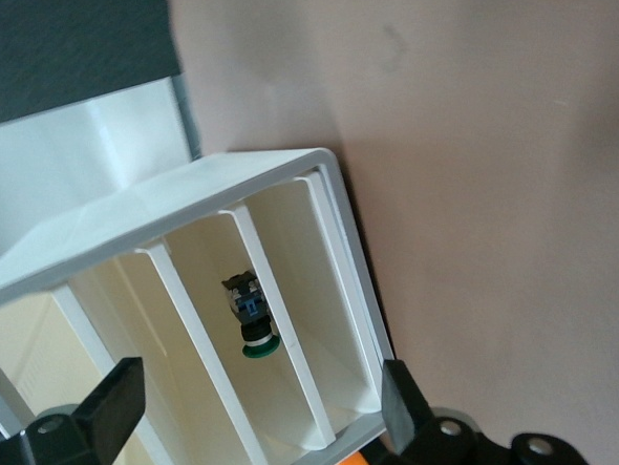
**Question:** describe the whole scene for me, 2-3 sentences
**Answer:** A white bin split into slots by thin dividers sits at an angle on a plain pinkish-beige surface. A small black part with a green cap lies in one of the slots. Black gripper fingers reach in from the bottom of the view.

**Question:** Identify whether the green-capped button at pixel (252, 324) is left or right of the gripper in the image.
**Answer:** left

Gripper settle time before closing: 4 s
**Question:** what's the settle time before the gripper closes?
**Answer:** The settle time is 4 s.

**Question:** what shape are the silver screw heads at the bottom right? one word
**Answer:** Round

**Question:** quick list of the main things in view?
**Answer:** White divided bin, green-capped push button, black gripper fingers

